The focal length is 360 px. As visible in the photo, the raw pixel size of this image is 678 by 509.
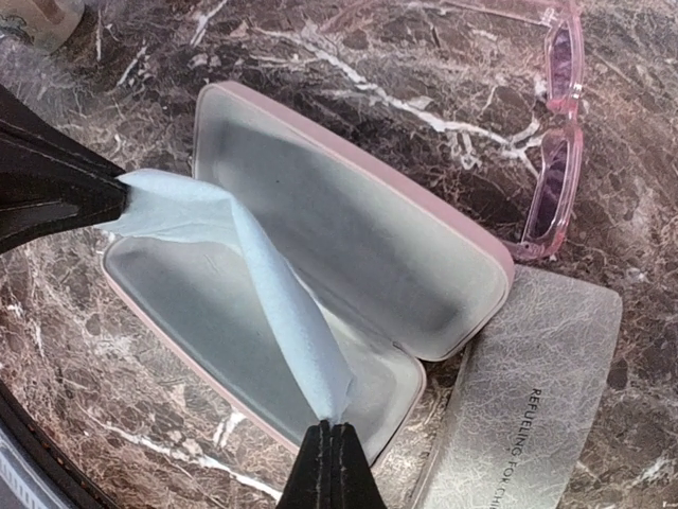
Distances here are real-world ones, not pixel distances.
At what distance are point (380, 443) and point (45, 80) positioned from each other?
43.3cm

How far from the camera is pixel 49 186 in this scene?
0.082m

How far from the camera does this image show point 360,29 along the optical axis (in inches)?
7.80

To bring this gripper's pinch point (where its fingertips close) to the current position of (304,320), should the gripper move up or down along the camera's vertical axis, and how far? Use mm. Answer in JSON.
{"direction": "up", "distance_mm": 33}

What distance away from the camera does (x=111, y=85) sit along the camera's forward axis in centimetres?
23.9

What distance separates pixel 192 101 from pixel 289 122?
0.388 ft

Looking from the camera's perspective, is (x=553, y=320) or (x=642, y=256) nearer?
(x=553, y=320)

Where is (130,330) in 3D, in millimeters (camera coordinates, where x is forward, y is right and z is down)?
(209, -129, 49)

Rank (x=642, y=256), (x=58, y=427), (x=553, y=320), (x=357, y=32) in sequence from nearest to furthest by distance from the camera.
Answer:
(x=553, y=320), (x=642, y=256), (x=357, y=32), (x=58, y=427)

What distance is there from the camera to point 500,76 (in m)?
0.177

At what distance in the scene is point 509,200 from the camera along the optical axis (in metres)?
0.171

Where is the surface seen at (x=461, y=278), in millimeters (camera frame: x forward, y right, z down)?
(127, 48, 8)

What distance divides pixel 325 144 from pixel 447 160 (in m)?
0.077

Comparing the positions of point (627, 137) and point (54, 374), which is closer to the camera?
point (627, 137)

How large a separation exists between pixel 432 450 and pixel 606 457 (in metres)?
0.109

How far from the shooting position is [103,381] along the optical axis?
211mm

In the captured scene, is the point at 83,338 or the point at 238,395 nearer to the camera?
the point at 238,395

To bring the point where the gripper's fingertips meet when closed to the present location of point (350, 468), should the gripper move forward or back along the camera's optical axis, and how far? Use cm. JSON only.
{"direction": "back", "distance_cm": 2.4}

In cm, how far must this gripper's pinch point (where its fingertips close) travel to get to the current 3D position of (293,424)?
5.0

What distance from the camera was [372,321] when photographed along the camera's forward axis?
0.165 metres

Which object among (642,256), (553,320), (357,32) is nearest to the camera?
(553,320)

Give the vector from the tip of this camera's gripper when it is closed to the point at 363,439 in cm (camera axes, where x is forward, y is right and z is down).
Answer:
(4.6, 1.4, 2.6)

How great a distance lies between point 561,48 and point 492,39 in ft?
0.156

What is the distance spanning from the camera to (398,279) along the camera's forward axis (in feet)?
0.477

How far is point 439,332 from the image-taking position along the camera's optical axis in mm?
146

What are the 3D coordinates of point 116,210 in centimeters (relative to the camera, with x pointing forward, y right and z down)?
(10.5, -7.0, -1.5)

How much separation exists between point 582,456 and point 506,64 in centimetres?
22.9
